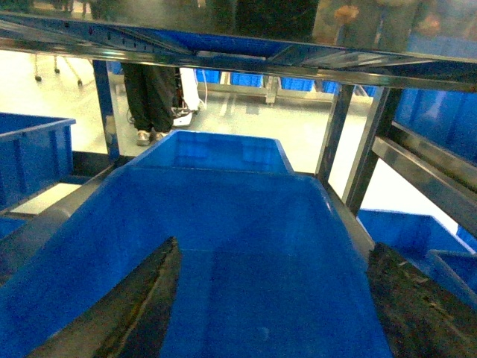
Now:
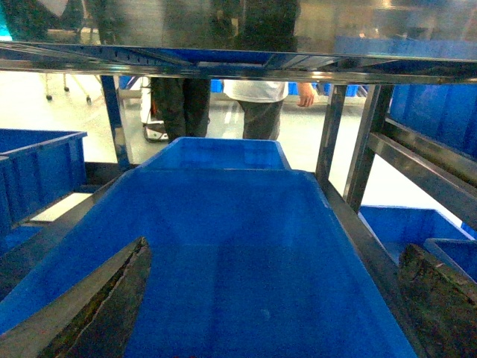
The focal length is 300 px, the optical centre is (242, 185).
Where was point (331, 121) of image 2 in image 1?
[334, 121]
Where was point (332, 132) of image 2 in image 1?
[335, 132]
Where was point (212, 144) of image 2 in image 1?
[209, 139]
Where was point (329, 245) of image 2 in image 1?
[340, 264]
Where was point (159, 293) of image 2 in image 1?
hidden
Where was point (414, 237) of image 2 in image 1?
[409, 243]
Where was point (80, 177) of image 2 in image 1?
[66, 167]
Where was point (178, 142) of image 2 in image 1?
[173, 136]
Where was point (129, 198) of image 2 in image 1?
[118, 199]
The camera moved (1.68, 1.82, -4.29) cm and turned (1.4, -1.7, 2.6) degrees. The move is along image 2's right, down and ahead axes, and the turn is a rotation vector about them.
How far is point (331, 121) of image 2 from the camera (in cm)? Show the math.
Match in image 1: (334, 121)
Lens distortion: small
Without the rotation = (334, 121) rotated by (-1.4, 1.7, -2.6) degrees = (340, 124)
Shift in x = 340 - 331 = 9 px, too small to triangulate
Depth by eye: about 93.1 cm
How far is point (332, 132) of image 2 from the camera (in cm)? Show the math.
Match in image 1: (335, 132)
Lens distortion: small
Without the rotation = (335, 132) rotated by (-1.4, 1.7, -2.6) degrees = (342, 135)
Shift in x = 342 - 332 = 10 px
Pixels from centre = 342 - 242 = 100 px
Depth = (focal length * move right - pixels from centre * move ahead) / shift = (300 * 1.68 - 100 * (-4.29)) / 10 = (504 - (-429)) / 10 = 933 / 10 = 93.3 cm
